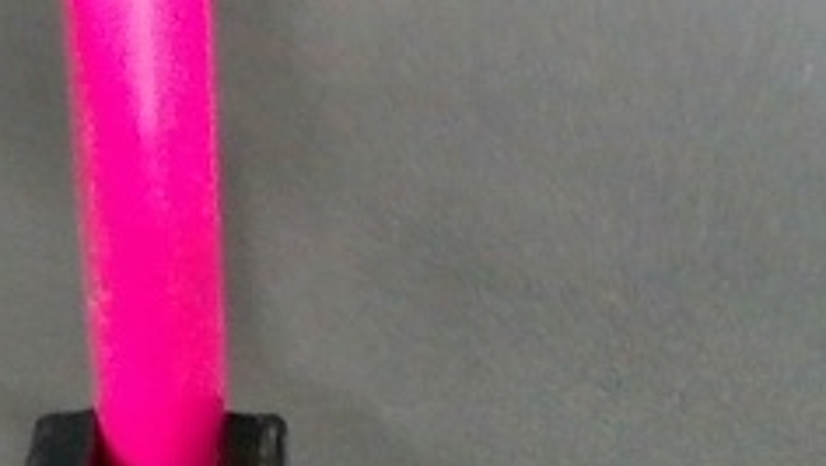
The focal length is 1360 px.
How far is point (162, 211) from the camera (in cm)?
13.1
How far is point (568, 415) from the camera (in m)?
0.177
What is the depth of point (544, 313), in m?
0.173
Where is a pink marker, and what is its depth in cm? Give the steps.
Position in the image: (134, 134)
Edges: (84, 243), (217, 238)
Size in the image = sqrt((217 - 84)^2 + (243 - 238)^2) = 133 px
Actual size ≈ 1.3 cm
Distance from the camera = focal length * actual size / size in the image = 1360 * 1.3 / 133 = 13.3 cm
